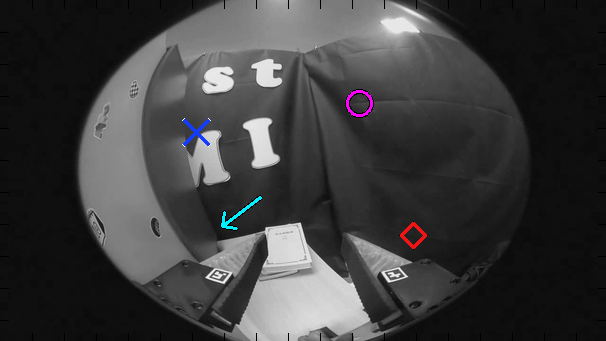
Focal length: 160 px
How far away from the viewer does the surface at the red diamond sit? approx. 0.516 meters
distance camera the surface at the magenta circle approx. 0.648 meters
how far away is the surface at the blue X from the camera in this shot approx. 0.589 meters
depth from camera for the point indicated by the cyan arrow approx. 0.723 meters
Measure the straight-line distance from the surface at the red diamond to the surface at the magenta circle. approx. 0.768 meters
